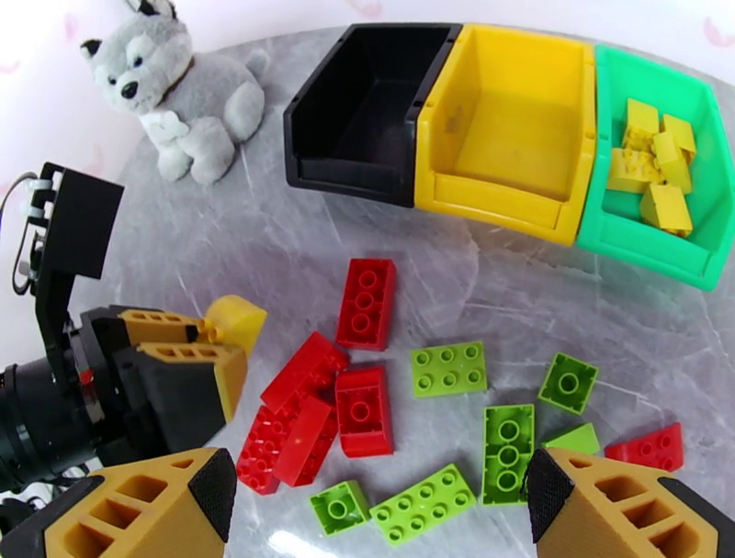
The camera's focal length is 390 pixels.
(1) After a vertical flip of this frame, where would the green bin at (643,251) appear: left or right?
Solution: right
(2) If you faced the camera, which of your ears, right or left, would be nearer to the green bin at (643,251)?
Solution: left
